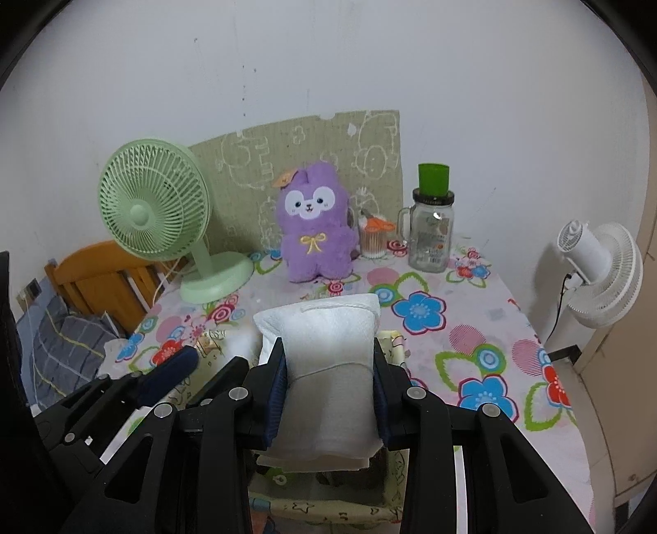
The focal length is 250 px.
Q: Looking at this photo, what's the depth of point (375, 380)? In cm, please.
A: 8.8
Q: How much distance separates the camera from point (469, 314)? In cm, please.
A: 33.7
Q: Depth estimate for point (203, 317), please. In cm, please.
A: 41.8
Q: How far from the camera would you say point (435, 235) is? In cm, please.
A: 38.9
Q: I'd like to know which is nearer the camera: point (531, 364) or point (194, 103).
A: point (531, 364)
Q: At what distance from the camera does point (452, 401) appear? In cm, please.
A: 23.6
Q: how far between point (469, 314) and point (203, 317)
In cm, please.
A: 44.7
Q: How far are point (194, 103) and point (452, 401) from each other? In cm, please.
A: 68.8
